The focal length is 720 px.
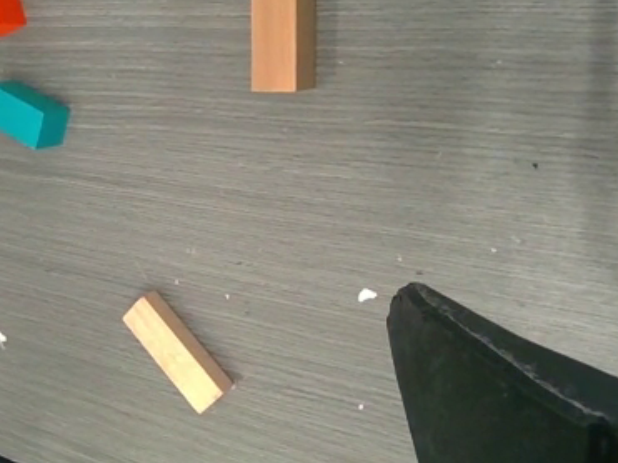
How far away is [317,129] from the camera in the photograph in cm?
37.6

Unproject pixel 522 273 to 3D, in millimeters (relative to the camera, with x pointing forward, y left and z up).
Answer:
(354, -96, -19)

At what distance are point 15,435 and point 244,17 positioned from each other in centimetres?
35.2

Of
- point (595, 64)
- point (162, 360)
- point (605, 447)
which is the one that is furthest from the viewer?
point (162, 360)

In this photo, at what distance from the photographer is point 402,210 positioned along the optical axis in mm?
369

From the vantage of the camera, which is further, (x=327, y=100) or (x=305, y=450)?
(x=305, y=450)

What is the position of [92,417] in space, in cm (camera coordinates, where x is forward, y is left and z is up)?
(47.9, 14.8, -12.7)

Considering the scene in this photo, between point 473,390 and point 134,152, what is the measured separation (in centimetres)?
34.3

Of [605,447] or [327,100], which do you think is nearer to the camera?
[605,447]

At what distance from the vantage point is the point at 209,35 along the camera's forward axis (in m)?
0.39

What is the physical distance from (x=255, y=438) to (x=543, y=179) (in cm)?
21.9

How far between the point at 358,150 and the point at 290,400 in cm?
14.9

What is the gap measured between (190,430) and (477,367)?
14.53 inches

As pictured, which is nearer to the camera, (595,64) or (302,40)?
(595,64)

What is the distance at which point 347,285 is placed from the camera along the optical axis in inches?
15.28

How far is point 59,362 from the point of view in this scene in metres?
0.48

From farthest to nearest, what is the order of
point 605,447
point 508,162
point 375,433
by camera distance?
point 375,433 → point 508,162 → point 605,447

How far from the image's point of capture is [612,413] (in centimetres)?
8.5

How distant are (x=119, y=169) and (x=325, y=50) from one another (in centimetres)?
14.8

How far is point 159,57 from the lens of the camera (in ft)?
1.31

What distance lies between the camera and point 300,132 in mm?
379

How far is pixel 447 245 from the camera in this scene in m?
0.36

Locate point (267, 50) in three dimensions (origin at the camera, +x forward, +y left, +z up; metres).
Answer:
(0.350, 0.021, 0.088)
